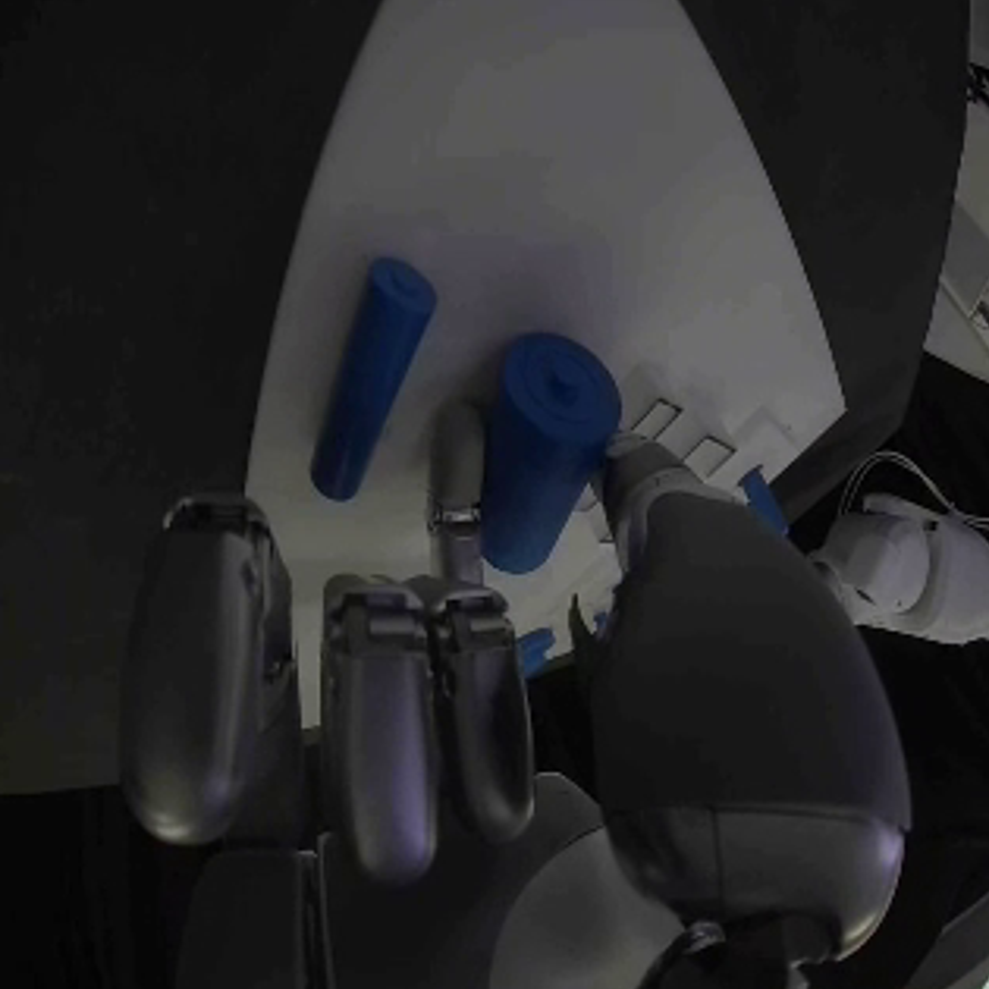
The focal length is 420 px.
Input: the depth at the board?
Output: 2.8 inches
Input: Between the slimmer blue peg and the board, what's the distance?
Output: 2.2 inches
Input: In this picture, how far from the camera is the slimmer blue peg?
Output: 3.0 inches
